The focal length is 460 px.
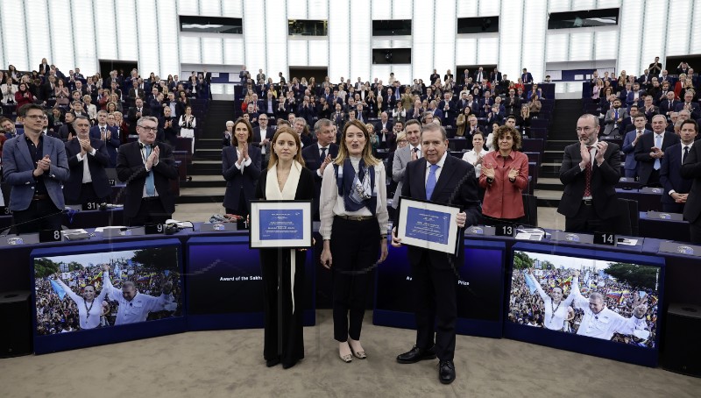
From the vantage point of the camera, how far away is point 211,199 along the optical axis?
8.97m

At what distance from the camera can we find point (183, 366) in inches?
115

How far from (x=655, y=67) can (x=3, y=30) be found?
23548 millimetres

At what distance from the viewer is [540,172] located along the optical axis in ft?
34.2

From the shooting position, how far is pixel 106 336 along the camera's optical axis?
3.23m

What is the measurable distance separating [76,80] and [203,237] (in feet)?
42.8

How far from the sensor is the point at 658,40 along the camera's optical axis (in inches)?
730

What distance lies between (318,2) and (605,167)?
65.6 ft

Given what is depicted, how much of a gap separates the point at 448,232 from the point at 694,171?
2.17m

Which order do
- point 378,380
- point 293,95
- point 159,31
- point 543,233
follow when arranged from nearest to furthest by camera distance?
point 378,380 < point 543,233 < point 293,95 < point 159,31

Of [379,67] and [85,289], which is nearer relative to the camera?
[85,289]

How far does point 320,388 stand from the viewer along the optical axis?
105 inches

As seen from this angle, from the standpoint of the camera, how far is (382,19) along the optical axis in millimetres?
21422

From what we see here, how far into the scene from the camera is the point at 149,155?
3.80 meters

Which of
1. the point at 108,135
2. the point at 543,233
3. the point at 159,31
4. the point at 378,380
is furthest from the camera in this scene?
the point at 159,31

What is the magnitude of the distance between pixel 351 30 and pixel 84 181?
60.7 feet

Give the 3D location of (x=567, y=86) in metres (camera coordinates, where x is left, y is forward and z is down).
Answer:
(-9.50, 20.27, -4.93)

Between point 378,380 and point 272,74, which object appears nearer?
point 378,380

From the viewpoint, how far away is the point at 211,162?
34.8ft

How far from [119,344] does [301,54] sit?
20.1m

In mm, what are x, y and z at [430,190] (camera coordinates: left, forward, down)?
(-485, 2799, -50)

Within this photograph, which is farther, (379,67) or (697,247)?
(379,67)

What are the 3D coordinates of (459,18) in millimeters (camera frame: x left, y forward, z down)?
(-4929, 20891, -8135)
